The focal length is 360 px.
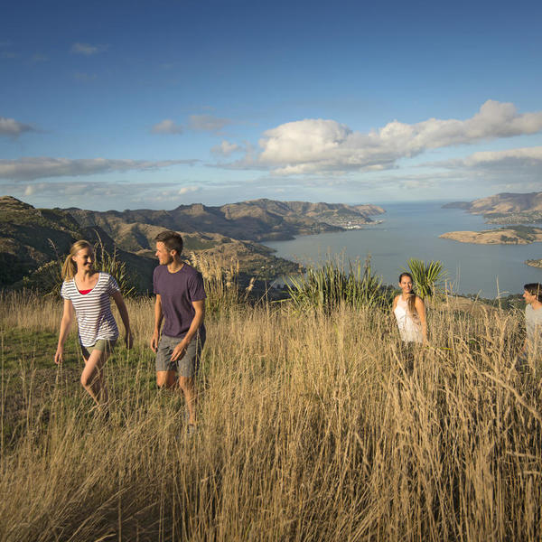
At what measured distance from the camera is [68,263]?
3.38 metres

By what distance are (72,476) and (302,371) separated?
157 cm

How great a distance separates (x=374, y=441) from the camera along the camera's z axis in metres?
2.03

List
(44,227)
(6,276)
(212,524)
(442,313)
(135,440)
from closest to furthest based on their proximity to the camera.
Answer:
(212,524) < (135,440) < (442,313) < (6,276) < (44,227)

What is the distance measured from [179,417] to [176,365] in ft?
1.50

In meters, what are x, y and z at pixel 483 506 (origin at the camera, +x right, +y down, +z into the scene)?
(0.95, 1.05, 1.60)

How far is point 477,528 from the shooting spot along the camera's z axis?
1544 millimetres

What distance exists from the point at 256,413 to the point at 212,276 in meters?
5.63

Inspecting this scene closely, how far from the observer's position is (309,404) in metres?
2.34

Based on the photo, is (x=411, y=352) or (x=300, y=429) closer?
(x=300, y=429)

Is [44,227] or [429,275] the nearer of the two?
[429,275]

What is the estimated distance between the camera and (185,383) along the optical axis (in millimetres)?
3043

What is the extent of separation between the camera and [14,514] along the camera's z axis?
1538 mm

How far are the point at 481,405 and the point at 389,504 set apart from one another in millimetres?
876

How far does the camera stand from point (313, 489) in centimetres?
183

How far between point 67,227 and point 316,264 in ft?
149

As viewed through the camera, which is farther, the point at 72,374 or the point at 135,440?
the point at 72,374

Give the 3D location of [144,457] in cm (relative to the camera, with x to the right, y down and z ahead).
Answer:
(-77, 113, 217)

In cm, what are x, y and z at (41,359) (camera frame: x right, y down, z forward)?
(-351, 136, 545)

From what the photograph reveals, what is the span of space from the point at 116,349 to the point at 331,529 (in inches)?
201

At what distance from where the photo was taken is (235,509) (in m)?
1.57

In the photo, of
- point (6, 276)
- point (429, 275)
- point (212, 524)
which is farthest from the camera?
point (6, 276)

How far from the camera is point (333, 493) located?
1.86 m
